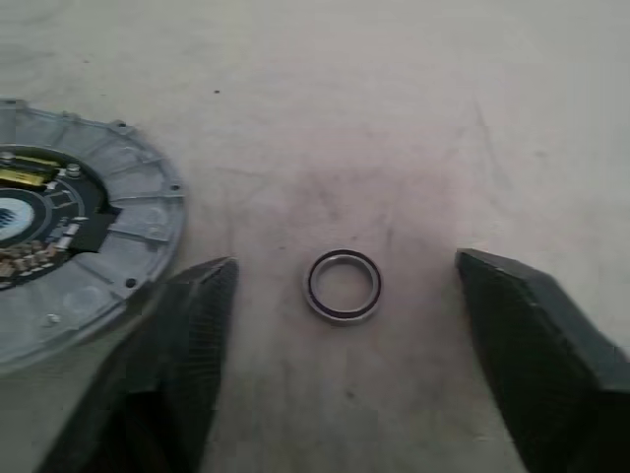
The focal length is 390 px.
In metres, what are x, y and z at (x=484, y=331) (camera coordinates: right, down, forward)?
(0.040, 0.022, 0.088)

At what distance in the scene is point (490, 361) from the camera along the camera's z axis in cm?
8.3

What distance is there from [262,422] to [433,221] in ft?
0.238

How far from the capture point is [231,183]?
0.120 metres

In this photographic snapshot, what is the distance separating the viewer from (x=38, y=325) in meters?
0.076

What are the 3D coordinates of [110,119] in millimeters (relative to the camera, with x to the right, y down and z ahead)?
(-70, -41, 133)

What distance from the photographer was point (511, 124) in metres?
0.136

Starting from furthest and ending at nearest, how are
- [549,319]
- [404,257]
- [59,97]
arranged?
[59,97] → [404,257] → [549,319]

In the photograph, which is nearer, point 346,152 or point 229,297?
point 229,297

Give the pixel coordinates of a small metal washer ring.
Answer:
(343, 285)

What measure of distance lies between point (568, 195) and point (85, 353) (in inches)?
5.59

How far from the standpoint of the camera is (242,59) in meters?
0.153

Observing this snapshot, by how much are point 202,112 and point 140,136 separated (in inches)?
1.04

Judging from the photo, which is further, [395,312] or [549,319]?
[395,312]

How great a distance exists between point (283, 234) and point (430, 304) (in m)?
0.044

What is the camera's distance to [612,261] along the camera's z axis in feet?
0.351

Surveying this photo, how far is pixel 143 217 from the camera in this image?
10.0 cm

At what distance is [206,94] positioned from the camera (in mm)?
142
